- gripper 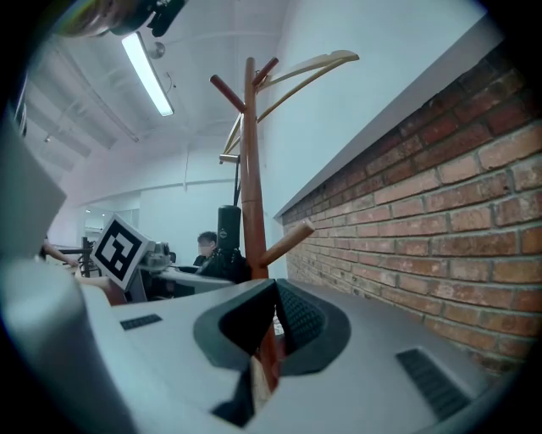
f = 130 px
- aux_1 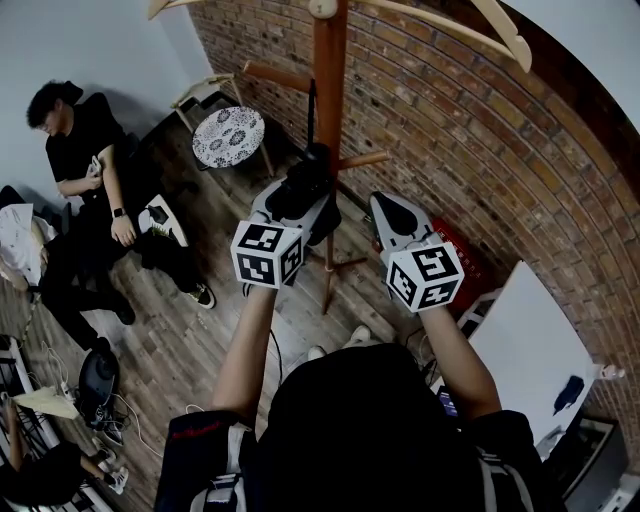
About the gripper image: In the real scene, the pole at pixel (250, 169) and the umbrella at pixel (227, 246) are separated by 120 millimetres, point to point.
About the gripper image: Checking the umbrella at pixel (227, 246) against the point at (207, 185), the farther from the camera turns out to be the point at (207, 185).
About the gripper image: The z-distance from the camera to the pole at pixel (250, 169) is 193 millimetres.
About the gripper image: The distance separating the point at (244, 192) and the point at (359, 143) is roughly 408 millimetres.
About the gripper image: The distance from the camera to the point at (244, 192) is 191 millimetres.
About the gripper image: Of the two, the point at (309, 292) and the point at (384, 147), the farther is the point at (384, 147).
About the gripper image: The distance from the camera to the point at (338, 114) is 350 millimetres.
